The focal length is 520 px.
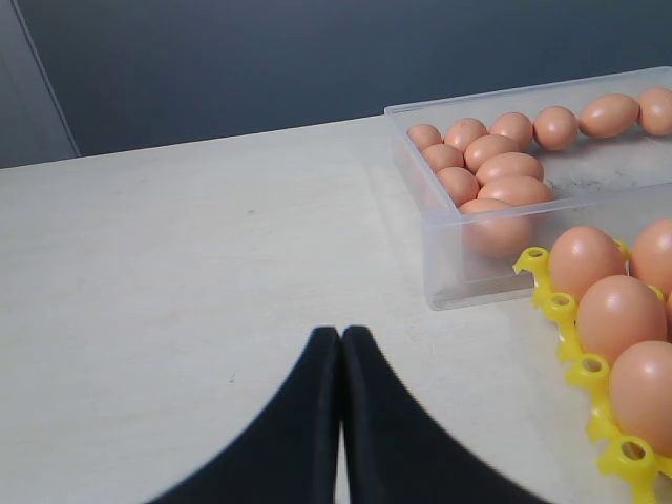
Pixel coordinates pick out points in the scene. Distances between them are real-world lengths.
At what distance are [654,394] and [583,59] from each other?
0.988 meters

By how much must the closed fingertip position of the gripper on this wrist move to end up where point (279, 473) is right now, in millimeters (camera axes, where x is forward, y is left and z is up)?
(-56, 8, 2)

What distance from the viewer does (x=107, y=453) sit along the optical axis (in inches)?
11.37

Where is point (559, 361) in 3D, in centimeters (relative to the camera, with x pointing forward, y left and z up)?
(30.7, -13.3, -7.8)

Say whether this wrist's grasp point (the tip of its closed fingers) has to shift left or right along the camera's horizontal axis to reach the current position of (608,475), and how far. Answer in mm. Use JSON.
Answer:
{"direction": "right", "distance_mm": 124}

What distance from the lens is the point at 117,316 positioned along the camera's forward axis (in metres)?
0.390

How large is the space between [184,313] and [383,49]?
75.3 cm

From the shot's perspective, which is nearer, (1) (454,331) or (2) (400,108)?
(1) (454,331)

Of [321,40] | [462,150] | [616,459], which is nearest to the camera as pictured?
[616,459]

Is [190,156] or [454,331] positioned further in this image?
[190,156]

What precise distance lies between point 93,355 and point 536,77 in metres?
0.989

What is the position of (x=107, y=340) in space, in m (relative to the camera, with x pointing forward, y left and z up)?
(0.369, 0.160, -0.079)

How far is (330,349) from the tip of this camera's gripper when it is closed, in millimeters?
18

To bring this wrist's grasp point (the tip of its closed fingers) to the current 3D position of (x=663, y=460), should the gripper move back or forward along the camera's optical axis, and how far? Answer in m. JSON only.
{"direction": "forward", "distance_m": 0.110}

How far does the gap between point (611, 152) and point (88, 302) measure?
500 millimetres

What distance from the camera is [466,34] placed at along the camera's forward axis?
0.989m

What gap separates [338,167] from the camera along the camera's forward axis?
0.571m

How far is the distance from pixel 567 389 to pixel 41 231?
0.476m

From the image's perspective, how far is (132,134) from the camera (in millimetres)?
1036

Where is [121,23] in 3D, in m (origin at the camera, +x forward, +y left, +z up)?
(0.909, 0.370, 0.357)

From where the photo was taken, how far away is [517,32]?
1.001 metres

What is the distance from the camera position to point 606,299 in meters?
0.269

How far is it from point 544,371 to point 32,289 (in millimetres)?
393

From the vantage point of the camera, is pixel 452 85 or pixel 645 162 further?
pixel 452 85

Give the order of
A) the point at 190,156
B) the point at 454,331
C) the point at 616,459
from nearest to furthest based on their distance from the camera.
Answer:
the point at 616,459, the point at 454,331, the point at 190,156

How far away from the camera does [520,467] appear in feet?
0.863

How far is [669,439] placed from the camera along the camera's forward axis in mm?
226
